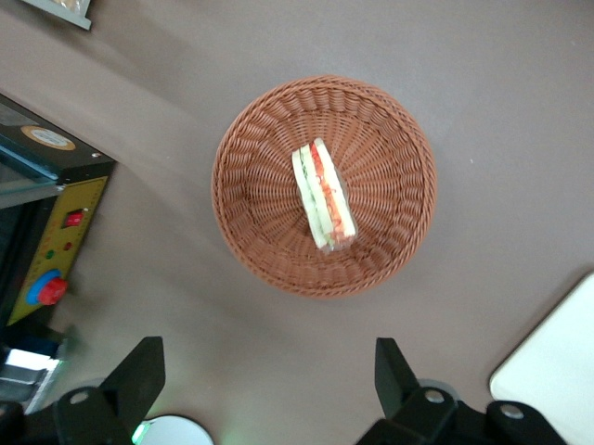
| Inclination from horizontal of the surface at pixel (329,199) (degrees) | 44 |
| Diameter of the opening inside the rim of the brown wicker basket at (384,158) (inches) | 11 |
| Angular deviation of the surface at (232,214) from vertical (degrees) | 29 |
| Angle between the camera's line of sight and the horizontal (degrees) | 75 |
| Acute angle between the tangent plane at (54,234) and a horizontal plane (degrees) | 90 |
